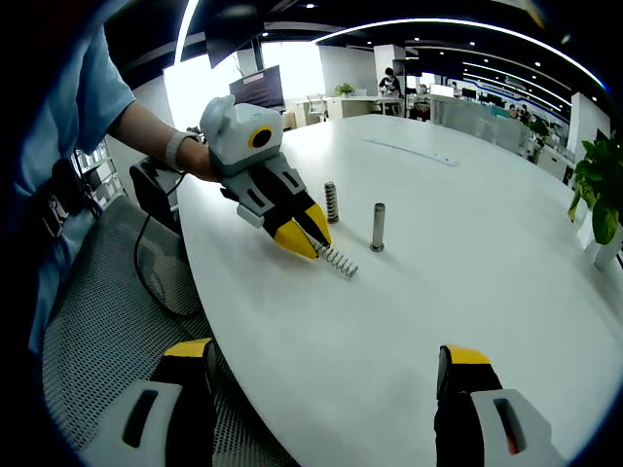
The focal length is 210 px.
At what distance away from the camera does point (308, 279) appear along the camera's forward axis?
0.219 metres

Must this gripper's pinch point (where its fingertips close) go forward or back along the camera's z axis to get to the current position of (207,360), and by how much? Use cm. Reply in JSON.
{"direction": "back", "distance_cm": 4.5}

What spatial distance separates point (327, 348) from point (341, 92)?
14.998 ft

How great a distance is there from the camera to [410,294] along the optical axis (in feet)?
0.617

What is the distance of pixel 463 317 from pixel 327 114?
441.7cm

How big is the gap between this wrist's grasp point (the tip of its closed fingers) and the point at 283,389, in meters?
0.065

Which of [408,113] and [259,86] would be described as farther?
[408,113]

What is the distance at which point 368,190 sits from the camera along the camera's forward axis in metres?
0.343

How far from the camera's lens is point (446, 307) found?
6.66 inches

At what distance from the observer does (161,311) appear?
184mm

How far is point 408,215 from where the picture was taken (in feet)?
0.918

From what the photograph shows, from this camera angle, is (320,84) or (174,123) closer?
(174,123)

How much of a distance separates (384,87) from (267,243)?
4.371m

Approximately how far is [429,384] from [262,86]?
3.818 ft

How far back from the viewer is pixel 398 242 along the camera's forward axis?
0.242 metres

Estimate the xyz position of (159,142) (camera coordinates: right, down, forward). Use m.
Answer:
(-0.229, -0.149, 0.195)

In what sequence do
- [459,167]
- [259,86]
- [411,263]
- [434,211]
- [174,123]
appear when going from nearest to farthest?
[411,263]
[434,211]
[459,167]
[259,86]
[174,123]

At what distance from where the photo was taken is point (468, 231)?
0.791 feet

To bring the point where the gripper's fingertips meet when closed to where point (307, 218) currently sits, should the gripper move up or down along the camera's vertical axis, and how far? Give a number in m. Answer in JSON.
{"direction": "up", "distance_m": 0.093}

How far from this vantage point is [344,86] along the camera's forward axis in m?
3.243

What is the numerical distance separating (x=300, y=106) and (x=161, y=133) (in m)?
4.498

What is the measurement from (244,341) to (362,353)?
0.108 m

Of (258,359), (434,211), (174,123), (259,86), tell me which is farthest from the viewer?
(174,123)

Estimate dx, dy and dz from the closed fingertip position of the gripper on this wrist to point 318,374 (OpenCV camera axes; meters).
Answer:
(-0.006, 0.041, 0.020)

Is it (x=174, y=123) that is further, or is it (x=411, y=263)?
(x=174, y=123)

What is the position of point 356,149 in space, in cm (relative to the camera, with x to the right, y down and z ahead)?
(9.9, -27.4, 52.3)

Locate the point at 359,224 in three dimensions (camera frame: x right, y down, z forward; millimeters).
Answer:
(53, -32, 276)
